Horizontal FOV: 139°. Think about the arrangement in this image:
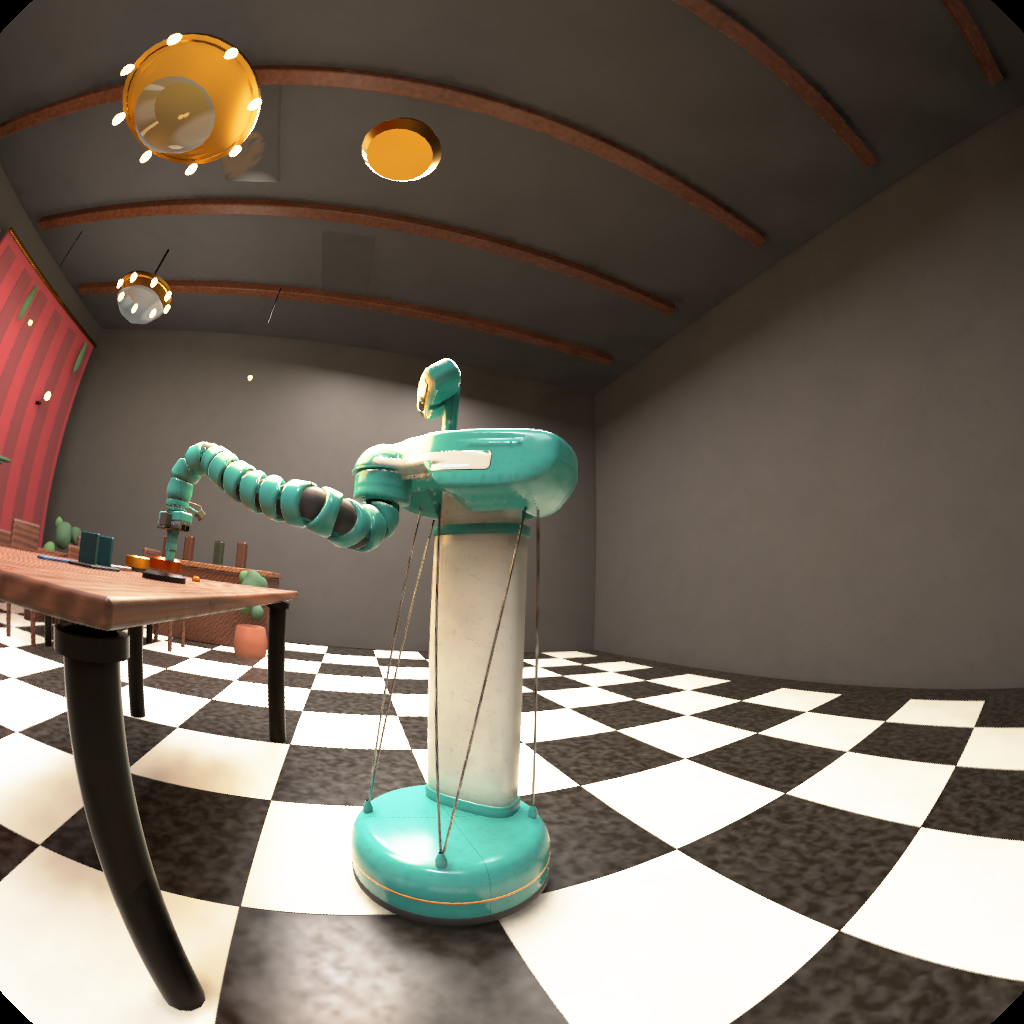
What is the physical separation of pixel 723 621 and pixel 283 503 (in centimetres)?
460.9

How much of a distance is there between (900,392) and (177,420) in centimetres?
860.6

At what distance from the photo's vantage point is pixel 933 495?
2136 millimetres

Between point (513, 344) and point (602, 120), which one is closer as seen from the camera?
point (602, 120)

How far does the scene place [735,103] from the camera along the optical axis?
1.903 metres

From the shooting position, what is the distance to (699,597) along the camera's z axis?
4.632 m

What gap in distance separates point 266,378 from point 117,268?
302.7cm

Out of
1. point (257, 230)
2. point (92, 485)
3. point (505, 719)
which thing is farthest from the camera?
point (92, 485)

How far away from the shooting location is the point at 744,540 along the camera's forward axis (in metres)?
4.099

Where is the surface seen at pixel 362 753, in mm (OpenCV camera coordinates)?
(-727, 1174, 1736)

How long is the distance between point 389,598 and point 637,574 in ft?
11.527

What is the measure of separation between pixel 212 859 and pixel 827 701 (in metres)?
3.590

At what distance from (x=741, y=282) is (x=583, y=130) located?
2779 mm

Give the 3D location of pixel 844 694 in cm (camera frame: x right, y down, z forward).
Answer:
(262.3, 144.0, 238.9)

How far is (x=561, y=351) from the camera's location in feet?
19.351

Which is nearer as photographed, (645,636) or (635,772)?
(635,772)

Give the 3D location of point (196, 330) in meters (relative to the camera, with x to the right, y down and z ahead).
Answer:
(-5.067, -2.915, 5.024)

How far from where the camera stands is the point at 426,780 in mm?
1520

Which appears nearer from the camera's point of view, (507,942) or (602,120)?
(507,942)

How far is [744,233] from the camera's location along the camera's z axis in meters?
3.214

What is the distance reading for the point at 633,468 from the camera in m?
6.201

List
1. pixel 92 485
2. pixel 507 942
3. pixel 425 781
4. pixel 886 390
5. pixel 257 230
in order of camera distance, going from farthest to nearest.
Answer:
1. pixel 92 485
2. pixel 257 230
3. pixel 886 390
4. pixel 425 781
5. pixel 507 942

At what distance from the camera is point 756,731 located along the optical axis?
6.561 ft
